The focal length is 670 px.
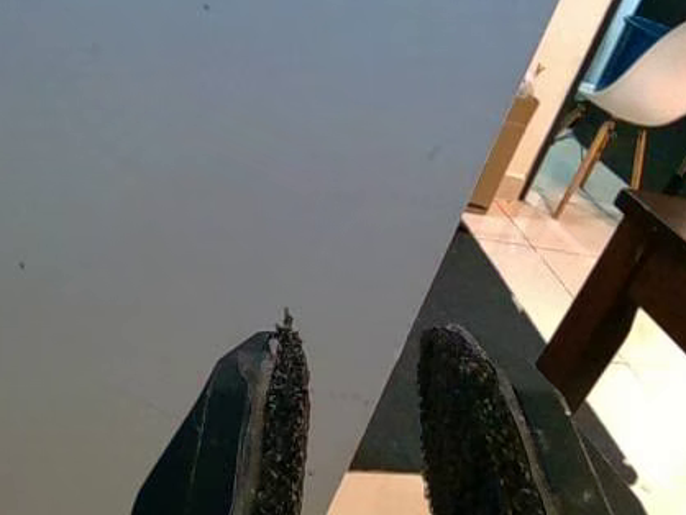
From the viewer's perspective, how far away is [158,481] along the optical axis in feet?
0.25

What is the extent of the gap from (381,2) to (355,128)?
53mm

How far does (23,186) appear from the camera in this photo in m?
0.27

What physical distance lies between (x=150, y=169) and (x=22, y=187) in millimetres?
54

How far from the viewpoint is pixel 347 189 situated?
11.87 inches

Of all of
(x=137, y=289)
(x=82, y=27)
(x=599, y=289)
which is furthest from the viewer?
(x=599, y=289)

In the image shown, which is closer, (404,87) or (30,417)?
(404,87)

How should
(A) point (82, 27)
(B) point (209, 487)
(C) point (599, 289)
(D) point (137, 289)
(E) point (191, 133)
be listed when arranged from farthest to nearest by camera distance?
(C) point (599, 289), (D) point (137, 289), (E) point (191, 133), (A) point (82, 27), (B) point (209, 487)

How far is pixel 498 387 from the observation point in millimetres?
85

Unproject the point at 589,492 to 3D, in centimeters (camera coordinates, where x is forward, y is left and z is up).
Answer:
(7.3, -2.7, -2.6)

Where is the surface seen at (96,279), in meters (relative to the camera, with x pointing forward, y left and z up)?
(0.300, 0.116, -0.011)

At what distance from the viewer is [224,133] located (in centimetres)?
27.5

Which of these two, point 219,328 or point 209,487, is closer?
point 209,487

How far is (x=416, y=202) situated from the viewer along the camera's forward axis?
1.028ft

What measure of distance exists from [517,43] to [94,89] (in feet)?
0.57

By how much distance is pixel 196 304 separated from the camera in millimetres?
318

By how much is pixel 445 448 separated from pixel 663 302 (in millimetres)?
519

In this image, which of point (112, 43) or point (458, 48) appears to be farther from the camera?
point (458, 48)

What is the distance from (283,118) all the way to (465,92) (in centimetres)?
8.0

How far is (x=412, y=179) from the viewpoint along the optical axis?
30.6 cm

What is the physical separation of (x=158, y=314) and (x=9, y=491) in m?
0.15

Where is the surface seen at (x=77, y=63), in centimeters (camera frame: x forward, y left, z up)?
(24.7, 10.2, 7.4)

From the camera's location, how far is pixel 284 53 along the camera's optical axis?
0.26m
